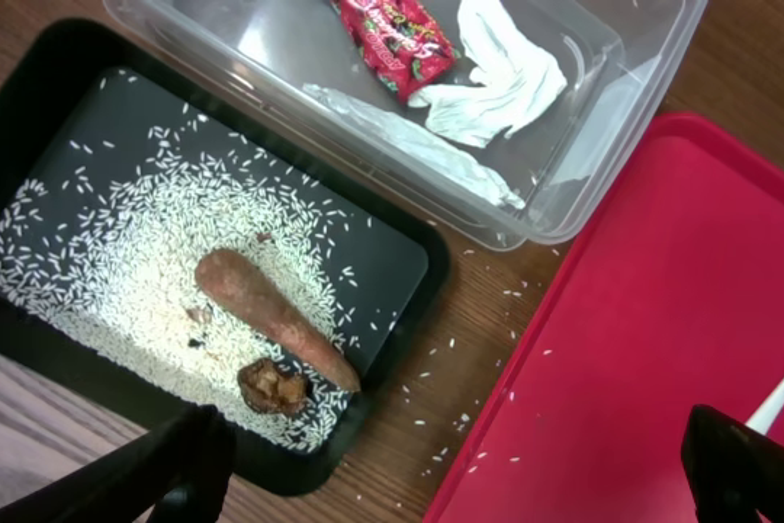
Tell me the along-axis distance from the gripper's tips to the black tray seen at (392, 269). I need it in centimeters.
About 22.0 cm

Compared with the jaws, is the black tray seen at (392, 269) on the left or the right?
Left

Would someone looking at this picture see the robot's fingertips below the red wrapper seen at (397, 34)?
Yep

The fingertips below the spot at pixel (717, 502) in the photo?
Nope

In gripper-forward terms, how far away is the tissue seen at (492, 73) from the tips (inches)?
About 10.9 in

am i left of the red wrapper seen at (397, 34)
Nope

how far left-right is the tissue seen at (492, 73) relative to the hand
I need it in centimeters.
Right by 2.4 cm

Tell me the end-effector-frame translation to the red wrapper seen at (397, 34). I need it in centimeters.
Left by 4.1 cm, then up by 7.2 cm, then forward by 27.4 cm

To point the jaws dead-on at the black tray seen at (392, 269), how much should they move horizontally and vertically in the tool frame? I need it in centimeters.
Left by 4.5 cm, then down by 7.5 cm

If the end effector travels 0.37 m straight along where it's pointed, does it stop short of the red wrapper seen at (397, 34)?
Nope

